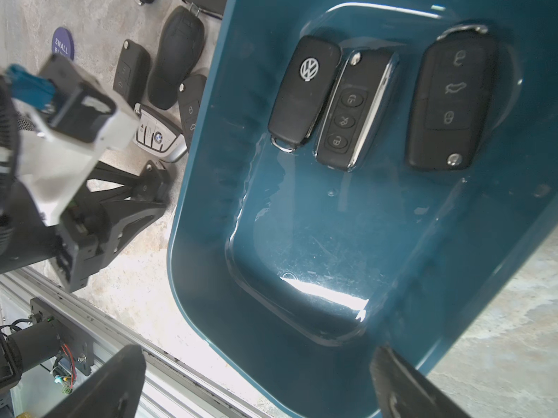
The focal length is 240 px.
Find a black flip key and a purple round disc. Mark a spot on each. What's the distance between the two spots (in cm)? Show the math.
Black flip key: at (311, 70), depth ≈ 15.8 cm
Purple round disc: at (61, 45), depth ≈ 32.5 cm
Difference in the image plane ≈ 32.8 cm
Depth difference = 32.5 - 15.8 = 16.7 cm
Total distance = √(difference in the image plane² + depth difference²) = √(32.8² + 16.7²) = 36.8 cm
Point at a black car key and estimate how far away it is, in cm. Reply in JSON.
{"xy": [452, 94], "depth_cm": 12.7}
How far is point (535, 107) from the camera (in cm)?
11.7
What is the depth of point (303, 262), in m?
0.20
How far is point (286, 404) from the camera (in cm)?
15.0
